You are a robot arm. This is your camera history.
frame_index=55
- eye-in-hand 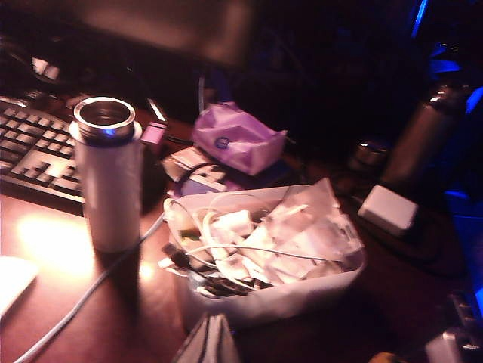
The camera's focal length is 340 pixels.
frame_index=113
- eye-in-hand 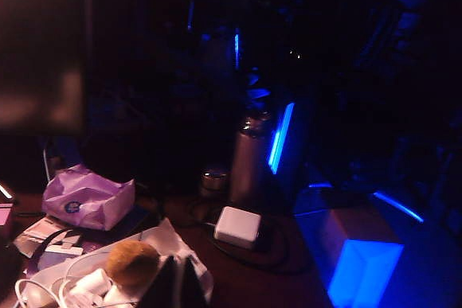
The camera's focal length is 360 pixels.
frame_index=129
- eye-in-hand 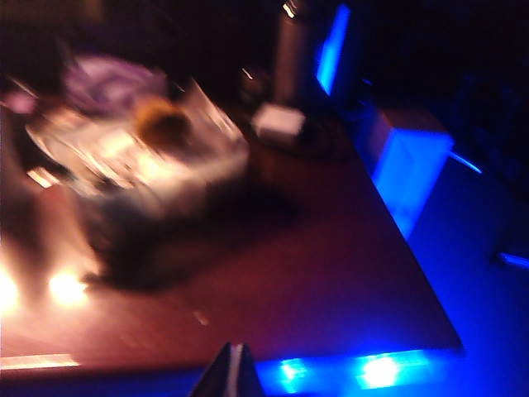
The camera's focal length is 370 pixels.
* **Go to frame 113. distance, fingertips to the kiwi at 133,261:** 43.0 centimeters
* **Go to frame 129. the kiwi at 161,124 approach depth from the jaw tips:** 39.4 centimeters
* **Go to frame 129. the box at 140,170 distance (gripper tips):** 41.3 centimeters
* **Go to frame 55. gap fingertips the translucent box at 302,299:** 33.9 centimeters
